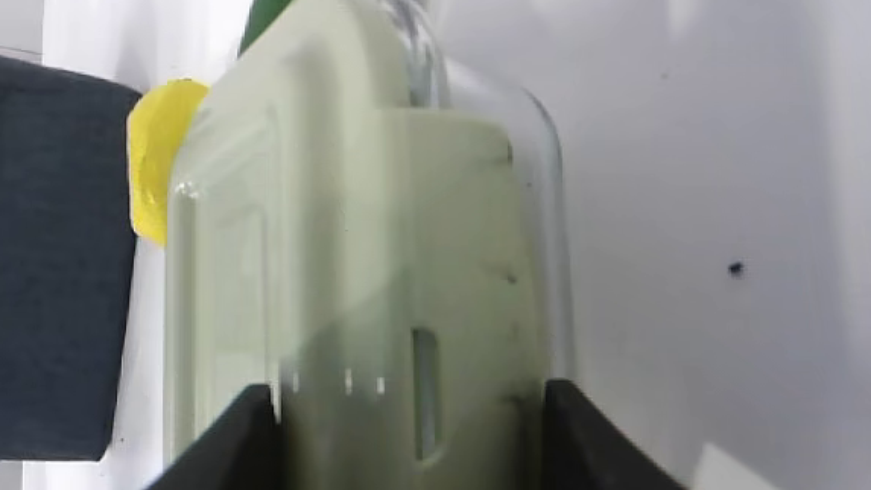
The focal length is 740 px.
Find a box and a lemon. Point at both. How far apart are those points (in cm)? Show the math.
Box: pixel (380, 213), depth ≈ 9.7 cm
Lemon: pixel (151, 151), depth ≈ 28.2 cm
Offset in the image plane ≈ 10.2 cm
Depth offset = 28.2 - 9.7 = 18.5 cm
Total distance = sqrt(offset in the image plane^2 + depth offset^2) = sqrt(10.2^2 + 18.5^2) = 21.1 cm
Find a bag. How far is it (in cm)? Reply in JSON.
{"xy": [15, 242], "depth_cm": 36.8}
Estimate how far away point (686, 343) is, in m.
0.13
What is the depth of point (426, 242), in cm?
9.7
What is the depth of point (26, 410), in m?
0.39
